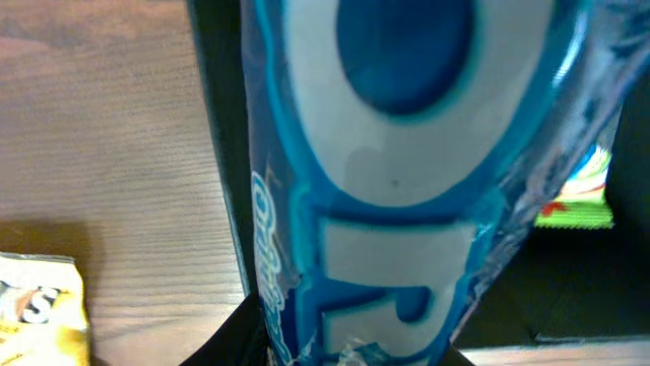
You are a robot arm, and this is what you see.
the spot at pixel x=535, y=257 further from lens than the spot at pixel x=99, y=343 no
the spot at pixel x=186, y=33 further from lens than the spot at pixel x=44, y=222 no
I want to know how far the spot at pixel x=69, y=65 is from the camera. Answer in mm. The depth is 168 mm.
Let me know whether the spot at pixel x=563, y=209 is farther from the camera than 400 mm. no
